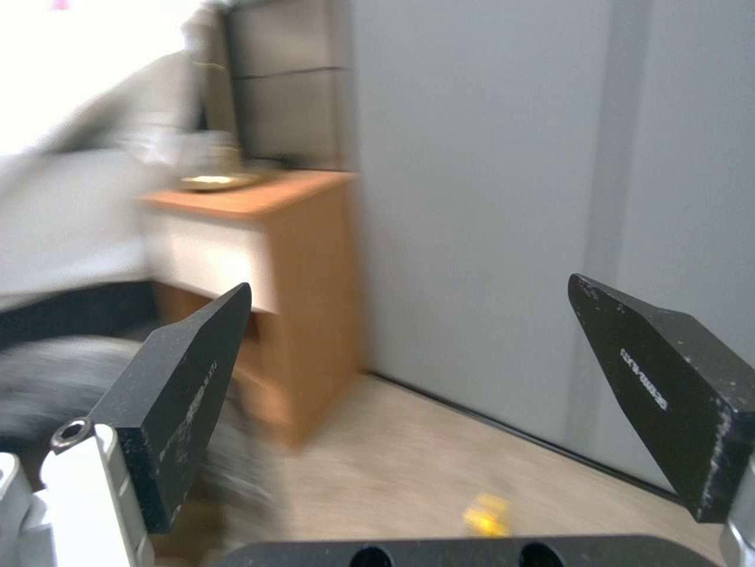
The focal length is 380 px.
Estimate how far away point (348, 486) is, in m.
0.802
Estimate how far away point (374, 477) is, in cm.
81.7
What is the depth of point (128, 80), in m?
0.817
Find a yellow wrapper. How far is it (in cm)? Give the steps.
Pixel: (487, 515)
Endpoints: (463, 515), (508, 515)
Size in the image = 508 − 463 = 45 px
Physical size ≈ 8.8 cm
Depth = focal length × physical size ÷ size in the image = 380 × 8.8 ÷ 45 = 74.3 cm
